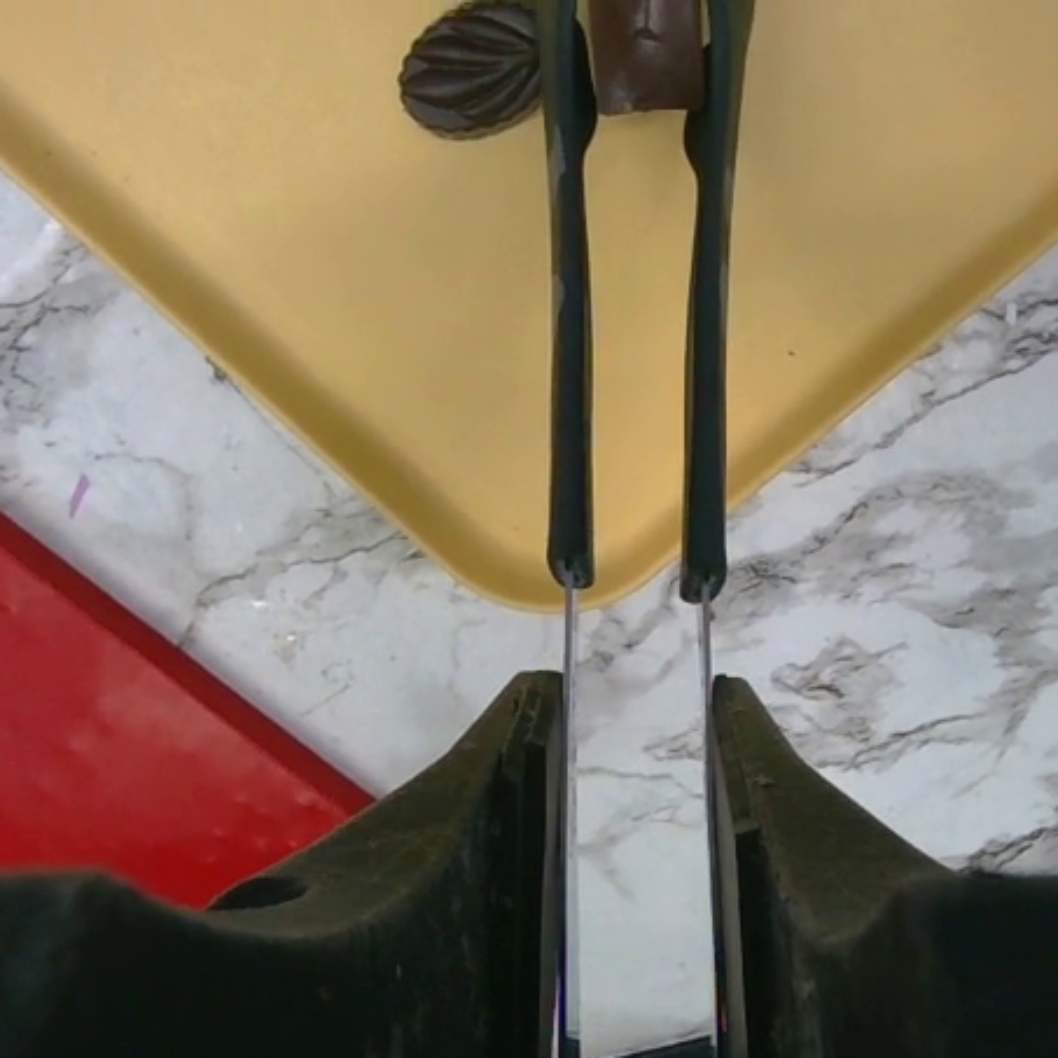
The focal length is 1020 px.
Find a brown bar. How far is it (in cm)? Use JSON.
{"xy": [666, 64], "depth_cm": 15.8}
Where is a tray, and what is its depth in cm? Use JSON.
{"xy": [330, 234], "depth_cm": 22.2}
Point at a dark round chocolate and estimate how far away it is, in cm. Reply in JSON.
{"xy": [475, 52], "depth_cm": 19.6}
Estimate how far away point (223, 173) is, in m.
0.216
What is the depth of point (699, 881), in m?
0.306
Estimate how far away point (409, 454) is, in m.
0.243
